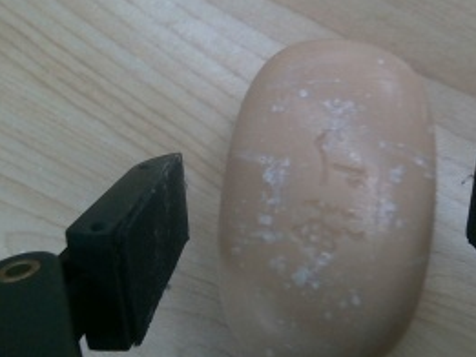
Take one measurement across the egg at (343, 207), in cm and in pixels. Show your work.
Real size ≈ 5.5 cm
Edge pixels: (221, 198), (431, 215)
Size in the image = sqrt((431 - 221)^2 + (215 - 198)^2) = 211 px
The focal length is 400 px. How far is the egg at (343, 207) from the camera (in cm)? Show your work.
Depth = focal length * real size / size in the image = 400 * 5.5 / 211 = 10.4 cm
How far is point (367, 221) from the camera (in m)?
0.097
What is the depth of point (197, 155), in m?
0.128
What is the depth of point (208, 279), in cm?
12.2
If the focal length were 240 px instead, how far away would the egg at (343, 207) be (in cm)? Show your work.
Depth = focal length * real size / size in the image = 240 * 5.5 / 211 = 6.3 cm
